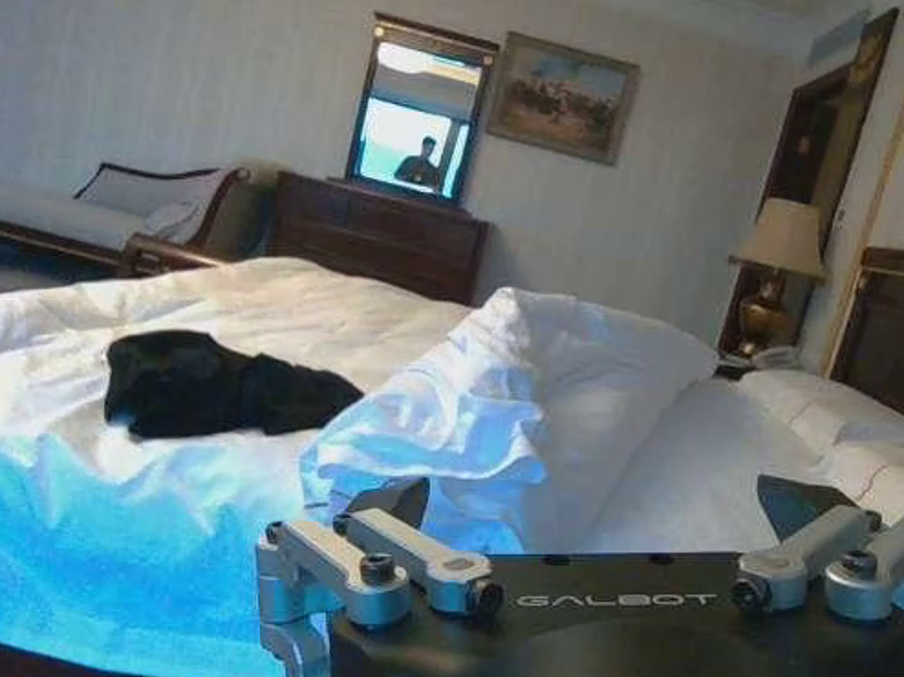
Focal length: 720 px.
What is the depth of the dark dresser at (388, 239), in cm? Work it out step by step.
Real size ≈ 114.0 cm
Opposite edges: (274, 212), (479, 261)
Apparent size = √((479 − 274)² + (261 − 212)²) = 211 px
Depth = focal length × real size / apparent size = 720 × 114.0 / 211 = 389.0 cm
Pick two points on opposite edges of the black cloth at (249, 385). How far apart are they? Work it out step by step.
Real size ≈ 36.7 cm
Opposite edges: (108, 385), (352, 385)
Apparent size = 352 − 108 = 244 px
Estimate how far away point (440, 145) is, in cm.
432.8
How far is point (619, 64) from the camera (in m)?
4.303
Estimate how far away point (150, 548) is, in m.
0.821
